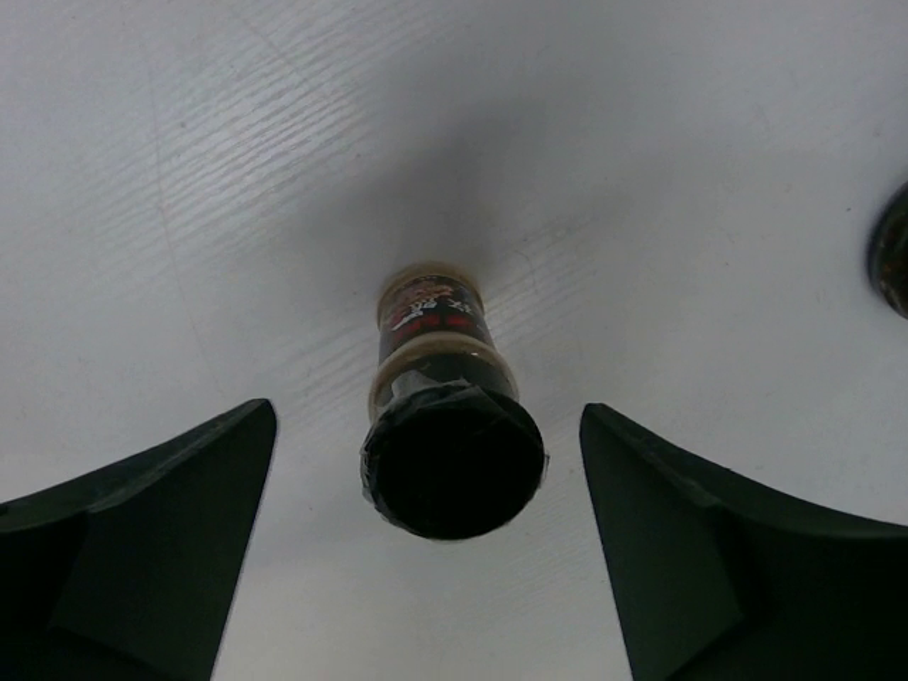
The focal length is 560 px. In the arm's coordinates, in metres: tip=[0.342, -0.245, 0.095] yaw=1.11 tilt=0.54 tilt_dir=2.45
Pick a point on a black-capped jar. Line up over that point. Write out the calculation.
Black-capped jar: at (433, 319)
Spot straight below the gripper: (427, 412)
Gap right in the image ≈ 0.004 m
Gap up in the image ≈ 0.021 m
Image right, in the arm's axes = (cos(yaw), sin(yaw)) = (cos(1.11), sin(1.11)) = (0.445, 0.896)
Image up, in the arm's axes = (-sin(yaw), cos(yaw)) = (-0.896, 0.445)
Move = gap right × image right + gap up × image up = 0.004 × (0.445, 0.896) + 0.021 × (-0.896, 0.445) = (-0.017, 0.013) m
Goal = tip + move = (0.342, -0.245) + (-0.017, 0.013) = (0.325, -0.232) m
Length of the move = √((-0.017)² + 0.013²) = 0.021 m
Lined up already (within 0.02 m)? 0.021 ≥ 0.02, so no
